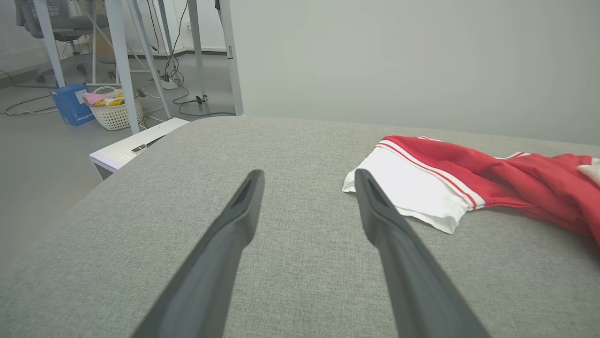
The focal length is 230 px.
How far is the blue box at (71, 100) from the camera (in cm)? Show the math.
True span ≈ 20.3 cm
Edges: (67, 86), (78, 124)
Span in the image = sqrt((78 - 67)^2 + (124 - 86)^2) = 40 px
Distance from the camera = focal length * true span / span in the image = 230 * 20.3 / 40 = 116.7 cm
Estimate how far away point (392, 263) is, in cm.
6.8
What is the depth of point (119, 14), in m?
0.777
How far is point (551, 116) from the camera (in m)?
0.565
